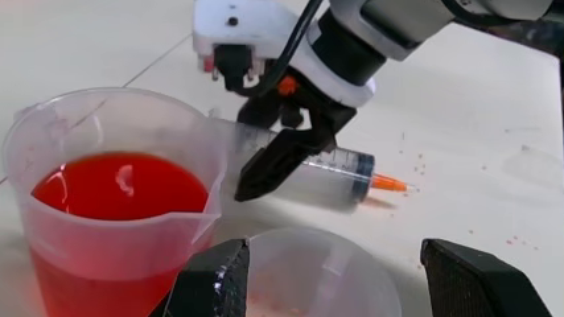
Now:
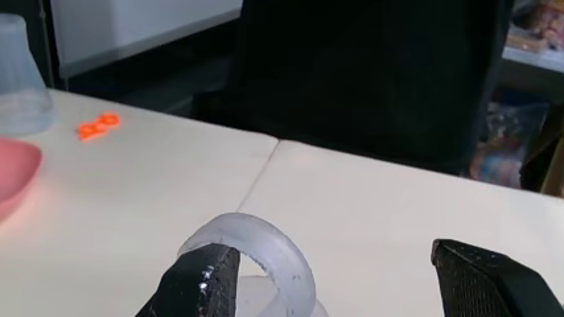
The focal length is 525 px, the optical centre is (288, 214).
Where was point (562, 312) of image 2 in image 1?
on the gripper
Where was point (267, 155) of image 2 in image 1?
out of view
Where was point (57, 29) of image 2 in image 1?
out of view
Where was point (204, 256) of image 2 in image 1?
on the gripper
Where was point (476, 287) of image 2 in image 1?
on the gripper
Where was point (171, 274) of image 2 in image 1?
on the gripper
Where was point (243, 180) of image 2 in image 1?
out of view
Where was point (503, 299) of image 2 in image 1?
on the gripper
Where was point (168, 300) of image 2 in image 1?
on the gripper
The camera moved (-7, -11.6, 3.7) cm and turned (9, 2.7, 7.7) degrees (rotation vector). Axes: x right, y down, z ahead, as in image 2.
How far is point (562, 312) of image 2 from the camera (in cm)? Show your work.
In image 1: it moves with the camera, so can't triangulate
Depth ≈ 7.2 cm
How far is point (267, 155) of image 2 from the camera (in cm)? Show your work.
In image 1: out of view, so can't triangulate
Depth ≈ 70.8 cm
